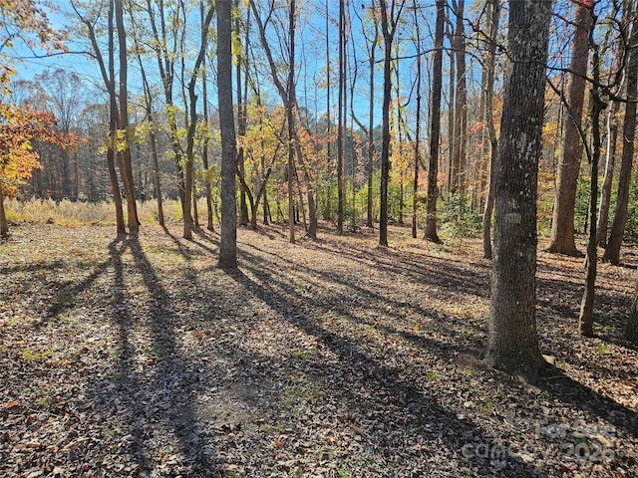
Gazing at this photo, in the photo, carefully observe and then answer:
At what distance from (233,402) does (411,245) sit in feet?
32.5

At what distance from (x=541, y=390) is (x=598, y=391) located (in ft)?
1.70

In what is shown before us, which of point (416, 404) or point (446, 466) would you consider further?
point (416, 404)

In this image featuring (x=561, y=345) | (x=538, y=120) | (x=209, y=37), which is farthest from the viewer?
(x=209, y=37)

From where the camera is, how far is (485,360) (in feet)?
11.6

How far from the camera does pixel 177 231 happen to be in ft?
44.5

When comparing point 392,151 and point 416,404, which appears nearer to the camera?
point 416,404

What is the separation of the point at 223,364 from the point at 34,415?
61.6 inches

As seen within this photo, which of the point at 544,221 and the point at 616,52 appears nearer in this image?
the point at 616,52

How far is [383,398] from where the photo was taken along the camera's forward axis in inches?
121

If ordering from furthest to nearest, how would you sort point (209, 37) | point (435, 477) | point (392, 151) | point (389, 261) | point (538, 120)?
point (392, 151) > point (209, 37) > point (389, 261) > point (538, 120) > point (435, 477)

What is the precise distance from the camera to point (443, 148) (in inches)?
844

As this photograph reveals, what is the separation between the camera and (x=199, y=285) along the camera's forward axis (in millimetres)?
6340

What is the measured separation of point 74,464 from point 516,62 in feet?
15.1

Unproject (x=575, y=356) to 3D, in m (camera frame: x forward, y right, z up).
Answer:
(3.67, 2.85, -1.30)

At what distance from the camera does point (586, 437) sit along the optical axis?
2.55 meters

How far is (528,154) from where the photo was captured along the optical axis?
2955mm

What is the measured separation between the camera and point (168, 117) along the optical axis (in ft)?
37.2

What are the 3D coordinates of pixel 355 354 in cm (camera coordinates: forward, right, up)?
(389, 43, -135)

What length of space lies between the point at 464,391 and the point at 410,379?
1.65ft

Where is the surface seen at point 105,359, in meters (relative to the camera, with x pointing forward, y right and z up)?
(3.56, -2.30, -1.30)

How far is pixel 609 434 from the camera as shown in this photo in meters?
2.57

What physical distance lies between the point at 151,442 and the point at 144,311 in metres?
2.91
